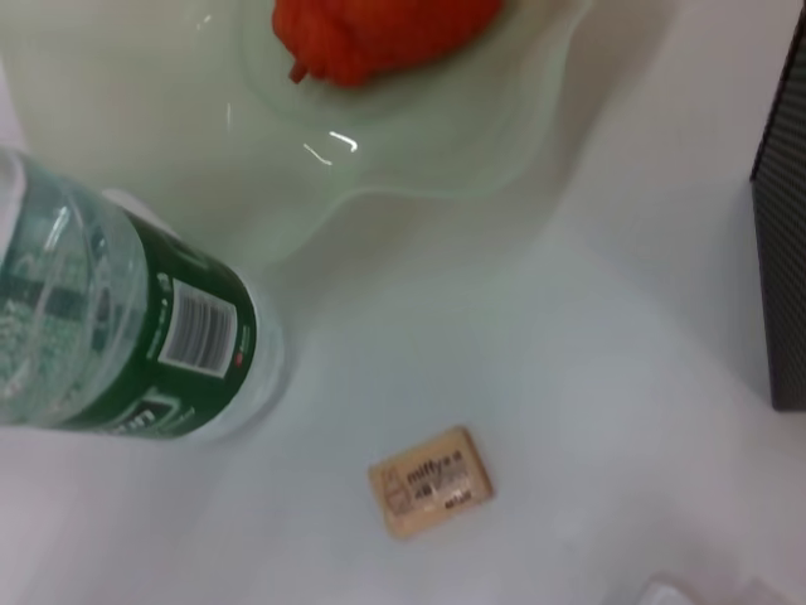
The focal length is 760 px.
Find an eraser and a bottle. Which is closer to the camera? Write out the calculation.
Eraser: at (431, 479), depth ≈ 22.1 cm
Bottle: at (120, 342), depth ≈ 17.2 cm
Depths: 17.2 < 22.1
Closer: bottle
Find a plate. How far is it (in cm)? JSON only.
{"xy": [416, 151], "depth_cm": 25.6}
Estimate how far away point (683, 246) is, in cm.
22.7
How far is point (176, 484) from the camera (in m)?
0.253
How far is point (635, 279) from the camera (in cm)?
22.9
